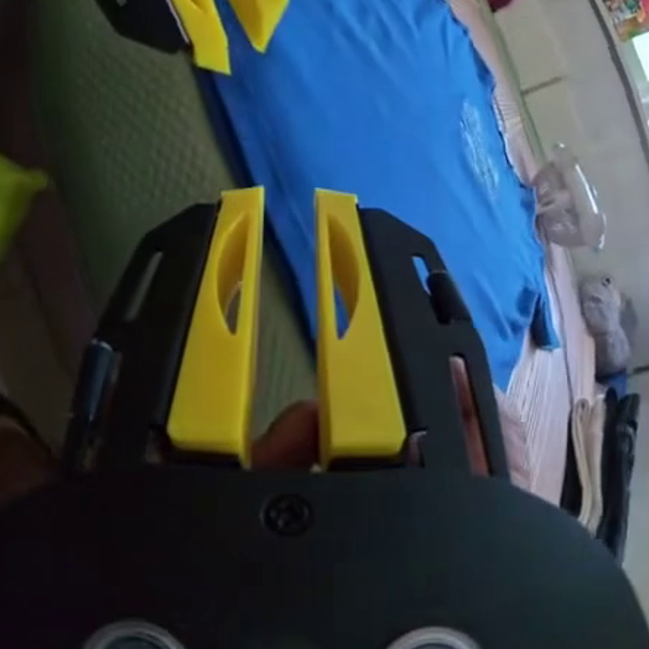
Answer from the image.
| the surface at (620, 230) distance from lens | 87.1 inches |
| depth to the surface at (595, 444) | 41.3 inches |
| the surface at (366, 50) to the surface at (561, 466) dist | 43.0 inches |
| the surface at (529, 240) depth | 35.6 inches |
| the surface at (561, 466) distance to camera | 39.3 inches |
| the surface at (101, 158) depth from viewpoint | 10.7 inches |
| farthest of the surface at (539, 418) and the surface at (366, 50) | The surface at (539, 418) |
